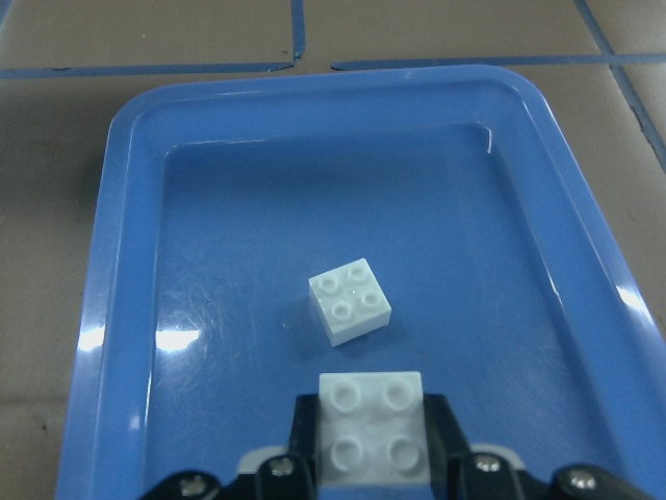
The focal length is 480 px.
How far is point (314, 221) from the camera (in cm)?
28.6
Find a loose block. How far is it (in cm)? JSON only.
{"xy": [350, 302], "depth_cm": 23.7}
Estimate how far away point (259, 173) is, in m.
0.304
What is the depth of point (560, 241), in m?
0.266
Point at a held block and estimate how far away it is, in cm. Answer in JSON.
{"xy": [372, 427], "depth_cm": 14.0}
